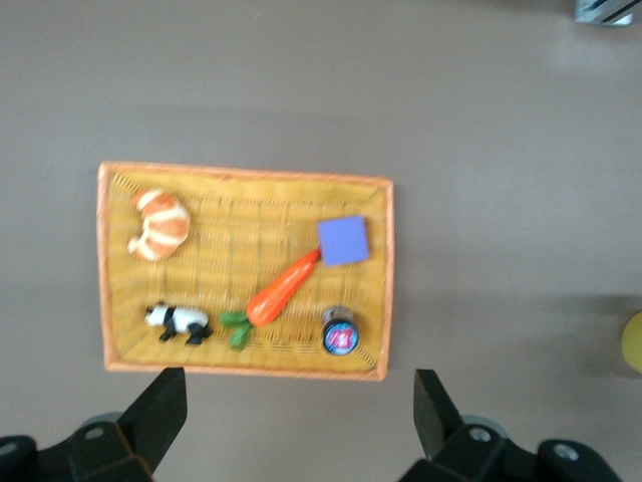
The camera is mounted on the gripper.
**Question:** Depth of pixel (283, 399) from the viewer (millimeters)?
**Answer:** 612 millimeters

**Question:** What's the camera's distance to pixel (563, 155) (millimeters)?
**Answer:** 599 millimeters

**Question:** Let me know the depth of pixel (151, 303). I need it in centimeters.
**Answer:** 58.2 centimeters

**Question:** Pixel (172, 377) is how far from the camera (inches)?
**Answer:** 5.5 inches

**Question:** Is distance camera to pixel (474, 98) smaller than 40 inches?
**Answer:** yep

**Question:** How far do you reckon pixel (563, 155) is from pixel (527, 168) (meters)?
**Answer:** 0.061 meters

